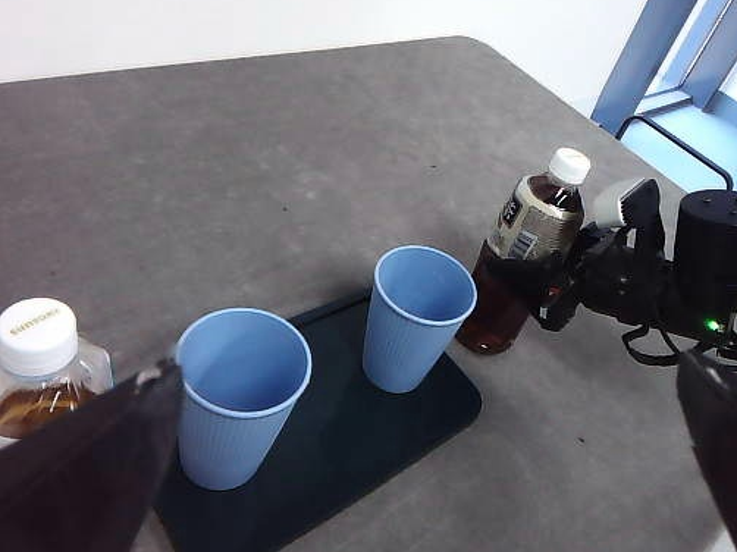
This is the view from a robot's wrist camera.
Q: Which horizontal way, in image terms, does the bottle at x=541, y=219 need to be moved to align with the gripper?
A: left
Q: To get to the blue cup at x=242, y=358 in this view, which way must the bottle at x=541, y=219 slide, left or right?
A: left
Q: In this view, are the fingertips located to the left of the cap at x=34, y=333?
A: no
